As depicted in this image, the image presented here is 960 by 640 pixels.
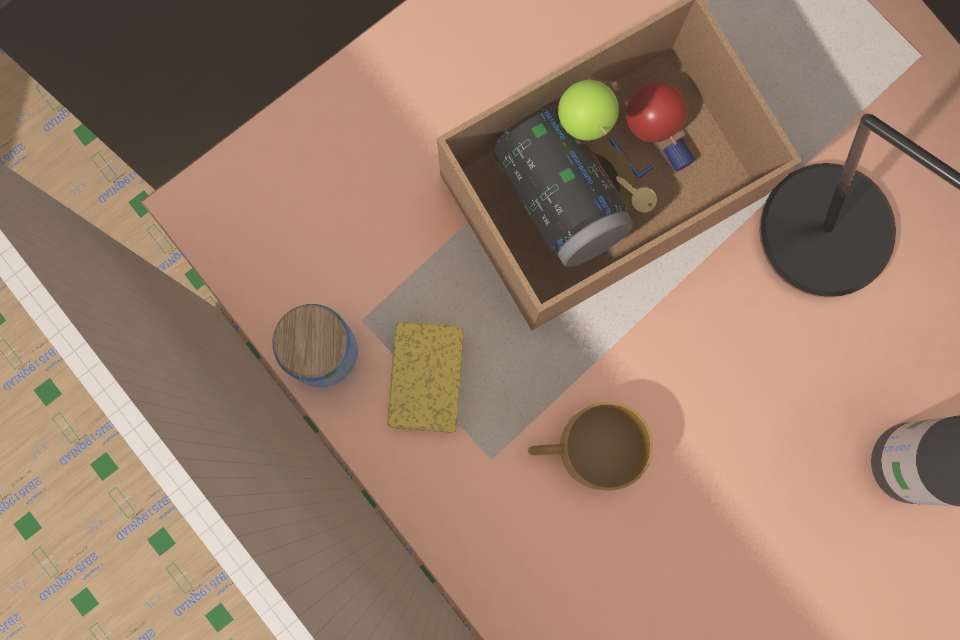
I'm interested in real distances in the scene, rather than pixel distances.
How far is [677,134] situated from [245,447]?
0.587 metres

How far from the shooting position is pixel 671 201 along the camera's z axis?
155.1 cm

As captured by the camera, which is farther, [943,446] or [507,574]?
[507,574]

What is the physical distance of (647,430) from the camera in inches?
57.06

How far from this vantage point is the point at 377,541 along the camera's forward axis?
1.927 meters

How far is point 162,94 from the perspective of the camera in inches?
73.48

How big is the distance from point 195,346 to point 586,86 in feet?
1.791

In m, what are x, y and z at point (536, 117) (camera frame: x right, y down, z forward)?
(0.057, -0.205, 1.423)

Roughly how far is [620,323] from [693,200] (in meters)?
0.159

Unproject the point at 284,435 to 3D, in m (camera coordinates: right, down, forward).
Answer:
(-0.251, 0.148, 1.805)

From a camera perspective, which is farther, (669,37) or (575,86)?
(669,37)

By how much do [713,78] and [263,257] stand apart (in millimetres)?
522

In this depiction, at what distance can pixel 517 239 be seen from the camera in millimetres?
1545

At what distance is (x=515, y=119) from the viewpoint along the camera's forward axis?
147.1cm

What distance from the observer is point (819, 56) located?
1.574 m

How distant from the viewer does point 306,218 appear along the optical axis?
1.552m
